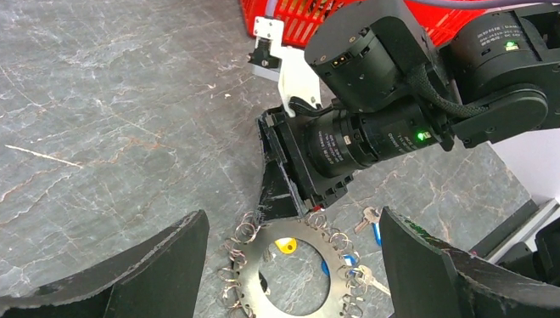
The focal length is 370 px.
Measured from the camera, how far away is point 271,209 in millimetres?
368

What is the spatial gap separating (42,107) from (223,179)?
0.670ft

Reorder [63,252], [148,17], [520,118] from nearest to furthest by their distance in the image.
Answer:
[520,118] → [63,252] → [148,17]

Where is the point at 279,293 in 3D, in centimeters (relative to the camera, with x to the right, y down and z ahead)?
(0.0, 14.2, 38.1)

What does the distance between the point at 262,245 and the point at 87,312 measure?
347 millimetres

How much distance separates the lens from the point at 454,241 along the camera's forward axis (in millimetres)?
527

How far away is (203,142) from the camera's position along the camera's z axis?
1.492ft

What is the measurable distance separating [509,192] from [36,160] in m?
0.733

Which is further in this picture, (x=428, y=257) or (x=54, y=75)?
(x=54, y=75)

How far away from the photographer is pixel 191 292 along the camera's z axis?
0.124m

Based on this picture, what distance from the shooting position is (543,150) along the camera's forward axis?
2.303 feet

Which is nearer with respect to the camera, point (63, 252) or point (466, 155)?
point (63, 252)

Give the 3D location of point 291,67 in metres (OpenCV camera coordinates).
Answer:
(0.010, -0.079, 0.323)

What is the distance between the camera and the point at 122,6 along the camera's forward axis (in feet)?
1.759

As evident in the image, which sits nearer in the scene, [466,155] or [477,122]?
[477,122]

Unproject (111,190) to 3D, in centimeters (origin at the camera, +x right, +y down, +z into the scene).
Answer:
(-17.0, 3.3, 37.7)

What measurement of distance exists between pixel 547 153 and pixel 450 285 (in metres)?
0.793

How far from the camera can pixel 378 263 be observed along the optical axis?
17.80 inches

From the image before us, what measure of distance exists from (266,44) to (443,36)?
0.487m

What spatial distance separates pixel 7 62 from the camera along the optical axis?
41.7 cm

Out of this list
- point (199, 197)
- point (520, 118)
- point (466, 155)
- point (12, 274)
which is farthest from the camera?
point (466, 155)

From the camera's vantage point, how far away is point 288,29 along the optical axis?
605mm

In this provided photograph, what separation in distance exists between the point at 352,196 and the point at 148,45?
0.346 meters
